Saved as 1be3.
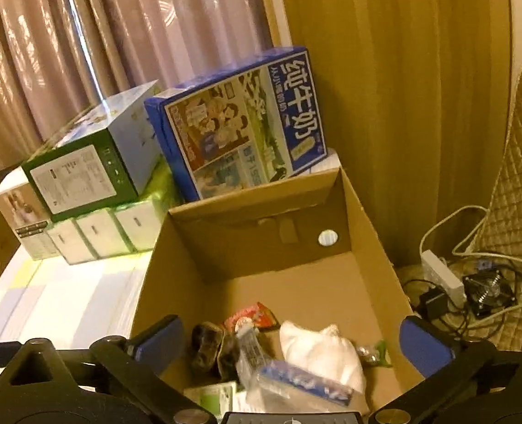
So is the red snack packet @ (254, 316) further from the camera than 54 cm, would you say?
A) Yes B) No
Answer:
B
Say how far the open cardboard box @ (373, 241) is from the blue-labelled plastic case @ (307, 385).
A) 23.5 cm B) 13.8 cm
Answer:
B
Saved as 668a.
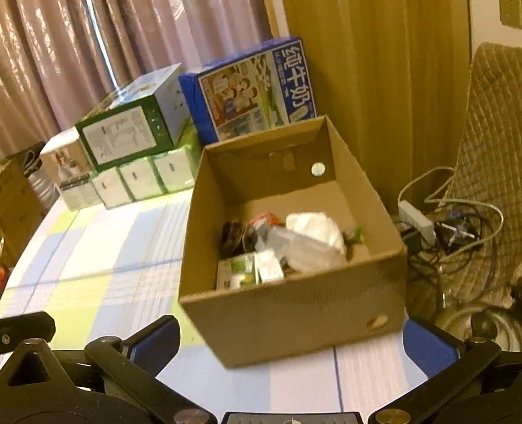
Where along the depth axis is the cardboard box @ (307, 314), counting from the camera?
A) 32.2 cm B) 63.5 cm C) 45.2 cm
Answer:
A
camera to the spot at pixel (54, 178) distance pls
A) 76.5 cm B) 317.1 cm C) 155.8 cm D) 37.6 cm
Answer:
A
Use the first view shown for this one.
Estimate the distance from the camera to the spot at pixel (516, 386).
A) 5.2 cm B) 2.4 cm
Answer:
A
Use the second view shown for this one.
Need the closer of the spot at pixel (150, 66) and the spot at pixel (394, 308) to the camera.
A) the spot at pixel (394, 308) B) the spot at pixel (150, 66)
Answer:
A
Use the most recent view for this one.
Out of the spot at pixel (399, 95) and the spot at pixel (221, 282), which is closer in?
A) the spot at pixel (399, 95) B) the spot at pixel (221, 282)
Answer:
B
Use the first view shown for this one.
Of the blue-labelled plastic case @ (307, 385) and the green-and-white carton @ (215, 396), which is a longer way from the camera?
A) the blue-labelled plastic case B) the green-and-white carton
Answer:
B
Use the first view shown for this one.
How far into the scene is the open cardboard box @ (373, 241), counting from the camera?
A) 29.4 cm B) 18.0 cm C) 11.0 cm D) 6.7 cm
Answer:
A
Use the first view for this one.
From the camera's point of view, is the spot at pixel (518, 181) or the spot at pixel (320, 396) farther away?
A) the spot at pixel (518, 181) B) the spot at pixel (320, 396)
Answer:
A
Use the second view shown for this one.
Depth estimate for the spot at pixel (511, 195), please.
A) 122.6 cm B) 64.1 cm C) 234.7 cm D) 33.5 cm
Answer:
B
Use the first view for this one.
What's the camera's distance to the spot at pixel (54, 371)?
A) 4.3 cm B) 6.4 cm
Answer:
B
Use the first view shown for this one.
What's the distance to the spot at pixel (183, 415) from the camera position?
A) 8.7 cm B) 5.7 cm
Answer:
B
